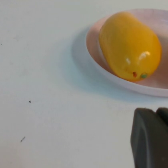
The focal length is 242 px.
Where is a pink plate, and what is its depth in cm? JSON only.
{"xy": [156, 90], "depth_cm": 27.2}
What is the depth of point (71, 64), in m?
0.333
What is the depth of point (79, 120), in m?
0.261
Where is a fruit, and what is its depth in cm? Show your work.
Position in the image: (129, 50)
Endpoints: (108, 64), (151, 29)
Apparent span = sqrt((151 - 108)^2 + (64 - 29)^2) = 55 px
True span: about 6.5 cm
Distance = focal length * true span / apparent span = 242 * 6.5 / 55 = 28.6 cm
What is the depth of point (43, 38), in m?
0.382
